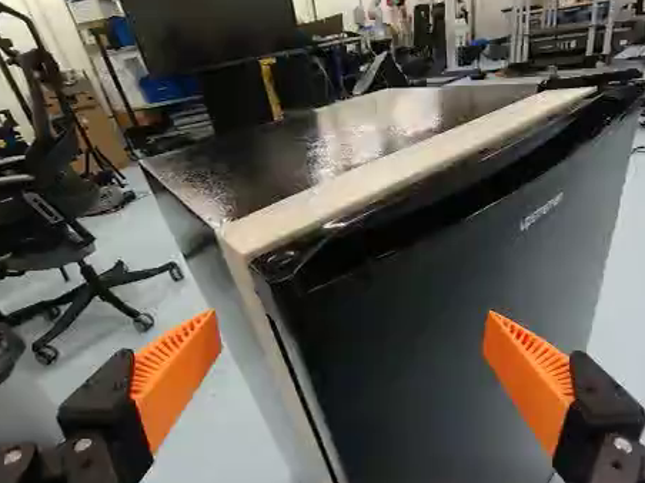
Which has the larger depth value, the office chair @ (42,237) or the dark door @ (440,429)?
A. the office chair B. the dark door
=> A.
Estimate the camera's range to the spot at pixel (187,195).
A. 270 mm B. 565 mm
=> A.
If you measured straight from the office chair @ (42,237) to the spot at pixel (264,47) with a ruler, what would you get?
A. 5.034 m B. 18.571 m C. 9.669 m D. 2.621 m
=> D.
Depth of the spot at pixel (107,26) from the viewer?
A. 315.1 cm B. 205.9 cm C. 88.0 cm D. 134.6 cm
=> A.
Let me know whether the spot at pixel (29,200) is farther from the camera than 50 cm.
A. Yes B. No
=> A.
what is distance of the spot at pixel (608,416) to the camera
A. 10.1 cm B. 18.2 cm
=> A.
